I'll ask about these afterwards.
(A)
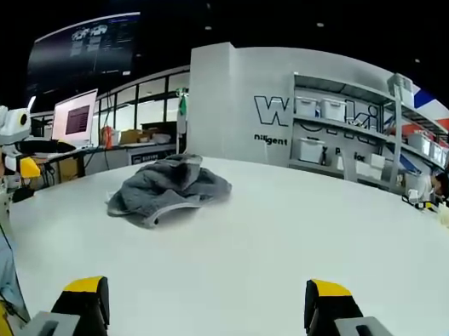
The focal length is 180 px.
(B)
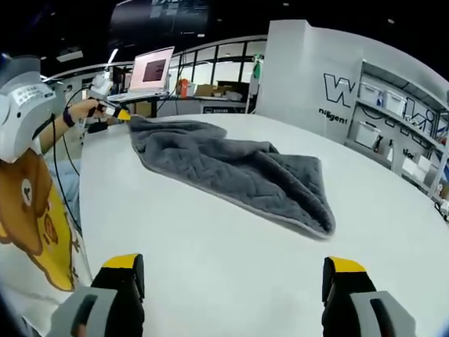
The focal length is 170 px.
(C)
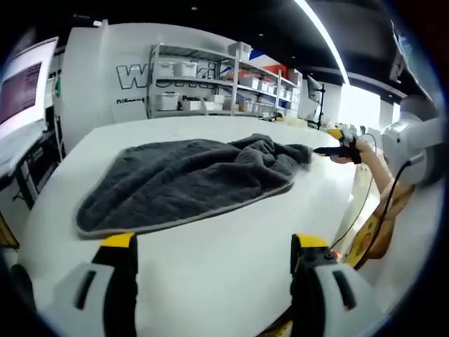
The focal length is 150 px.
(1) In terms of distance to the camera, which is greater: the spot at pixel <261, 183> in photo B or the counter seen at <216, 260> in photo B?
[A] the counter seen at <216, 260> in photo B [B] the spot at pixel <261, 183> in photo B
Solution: [B]
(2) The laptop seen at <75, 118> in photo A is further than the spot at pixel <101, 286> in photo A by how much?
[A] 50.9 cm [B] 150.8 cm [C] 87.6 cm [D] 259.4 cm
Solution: [A]
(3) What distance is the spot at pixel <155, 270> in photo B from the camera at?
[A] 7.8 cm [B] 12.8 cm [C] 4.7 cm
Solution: [B]
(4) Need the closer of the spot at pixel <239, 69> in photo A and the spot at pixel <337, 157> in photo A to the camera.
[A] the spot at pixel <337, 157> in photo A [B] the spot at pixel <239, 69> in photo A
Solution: [A]
